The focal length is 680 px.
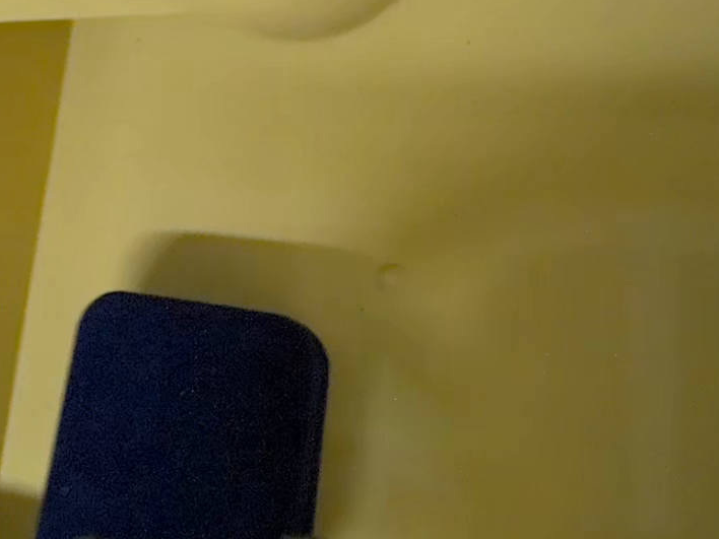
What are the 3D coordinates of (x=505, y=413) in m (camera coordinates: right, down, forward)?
(0.026, 0.026, 0.155)

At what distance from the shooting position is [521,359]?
0.513 feet

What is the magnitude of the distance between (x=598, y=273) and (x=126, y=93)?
0.392 feet

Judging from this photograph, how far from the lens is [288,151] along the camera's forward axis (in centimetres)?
16.9

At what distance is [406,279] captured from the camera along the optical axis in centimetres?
16.1

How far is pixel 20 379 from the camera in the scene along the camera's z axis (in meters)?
0.167

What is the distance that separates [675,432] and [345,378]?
0.199 feet

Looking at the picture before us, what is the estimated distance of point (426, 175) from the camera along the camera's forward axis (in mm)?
165

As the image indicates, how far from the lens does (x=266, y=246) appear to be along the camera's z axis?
0.166 meters

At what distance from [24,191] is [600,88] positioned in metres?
0.138

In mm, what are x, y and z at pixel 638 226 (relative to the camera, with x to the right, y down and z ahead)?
(53, -9, 158)

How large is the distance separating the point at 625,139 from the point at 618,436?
0.056 metres

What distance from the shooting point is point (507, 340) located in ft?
0.516

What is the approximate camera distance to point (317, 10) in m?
0.063

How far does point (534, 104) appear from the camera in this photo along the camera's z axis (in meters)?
0.164

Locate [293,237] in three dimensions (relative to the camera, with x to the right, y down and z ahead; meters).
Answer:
(-0.017, -0.008, 0.166)

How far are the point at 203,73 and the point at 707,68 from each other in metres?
0.111

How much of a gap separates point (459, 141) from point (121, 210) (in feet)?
0.278
